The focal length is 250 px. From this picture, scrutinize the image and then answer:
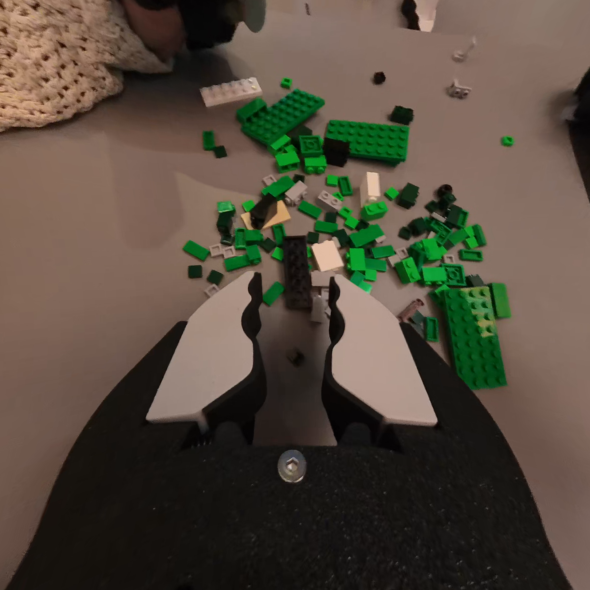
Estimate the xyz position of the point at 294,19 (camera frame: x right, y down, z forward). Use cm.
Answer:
(0.0, -26.5, 23.8)

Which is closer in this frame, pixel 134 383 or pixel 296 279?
pixel 134 383

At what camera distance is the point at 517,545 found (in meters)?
0.043

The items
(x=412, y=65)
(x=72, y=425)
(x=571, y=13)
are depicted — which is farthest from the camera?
(x=571, y=13)

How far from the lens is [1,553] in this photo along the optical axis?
119 mm

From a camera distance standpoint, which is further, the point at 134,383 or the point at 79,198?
the point at 79,198

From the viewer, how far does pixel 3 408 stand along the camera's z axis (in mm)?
135

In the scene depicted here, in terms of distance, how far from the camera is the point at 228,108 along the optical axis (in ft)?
0.667

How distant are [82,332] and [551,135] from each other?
0.405 metres

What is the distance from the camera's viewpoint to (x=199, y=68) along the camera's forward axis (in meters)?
0.212

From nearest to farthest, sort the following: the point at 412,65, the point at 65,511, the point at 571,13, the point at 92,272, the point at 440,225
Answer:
1. the point at 65,511
2. the point at 92,272
3. the point at 440,225
4. the point at 412,65
5. the point at 571,13

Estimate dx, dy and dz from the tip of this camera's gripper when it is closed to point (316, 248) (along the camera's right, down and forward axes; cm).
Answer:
(1.5, -2.2, 2.5)

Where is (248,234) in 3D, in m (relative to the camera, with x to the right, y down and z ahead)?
(-0.031, -0.040, 0.166)

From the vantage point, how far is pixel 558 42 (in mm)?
302

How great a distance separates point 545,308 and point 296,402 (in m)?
0.190

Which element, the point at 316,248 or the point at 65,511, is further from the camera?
the point at 316,248

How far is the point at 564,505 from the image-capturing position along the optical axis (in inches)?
5.69

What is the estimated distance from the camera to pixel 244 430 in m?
0.141

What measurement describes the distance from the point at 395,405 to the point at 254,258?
4.84 inches

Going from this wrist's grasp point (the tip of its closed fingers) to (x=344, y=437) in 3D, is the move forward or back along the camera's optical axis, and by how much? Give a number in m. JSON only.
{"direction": "back", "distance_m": 0.086}

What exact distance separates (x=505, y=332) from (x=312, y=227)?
152 mm

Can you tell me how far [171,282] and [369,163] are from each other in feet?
0.578

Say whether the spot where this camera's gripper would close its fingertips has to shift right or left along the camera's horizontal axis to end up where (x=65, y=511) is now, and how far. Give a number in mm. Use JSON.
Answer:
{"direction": "left", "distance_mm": 43}

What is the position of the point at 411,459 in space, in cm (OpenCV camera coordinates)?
(2.5, 3.6, 5.4)

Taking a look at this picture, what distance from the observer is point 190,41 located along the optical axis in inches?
7.91

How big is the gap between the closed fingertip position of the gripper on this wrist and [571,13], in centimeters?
54.4

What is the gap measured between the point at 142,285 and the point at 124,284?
1.1 cm
